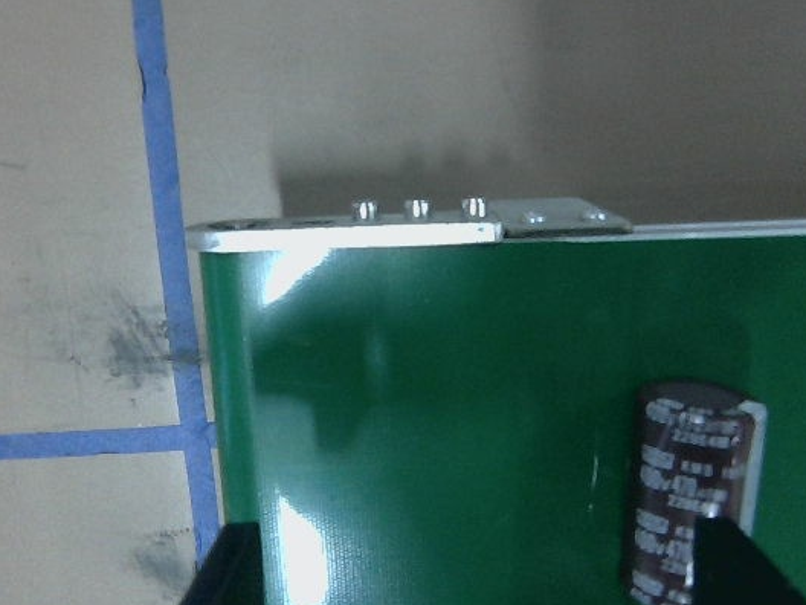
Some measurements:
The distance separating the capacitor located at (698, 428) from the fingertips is 7.2 cm.
